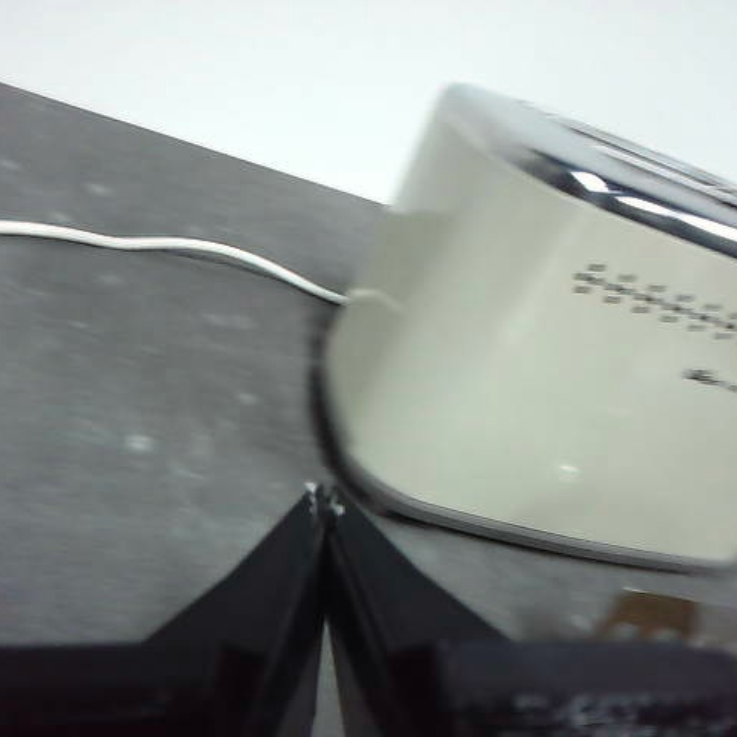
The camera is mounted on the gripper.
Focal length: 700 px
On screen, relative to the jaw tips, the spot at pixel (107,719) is lower.
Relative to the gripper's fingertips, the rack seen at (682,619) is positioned 13.3 cm right, 10.7 cm down and 9.7 cm forward.
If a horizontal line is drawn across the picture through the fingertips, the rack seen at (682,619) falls below it.
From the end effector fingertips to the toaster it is 17.2 cm.
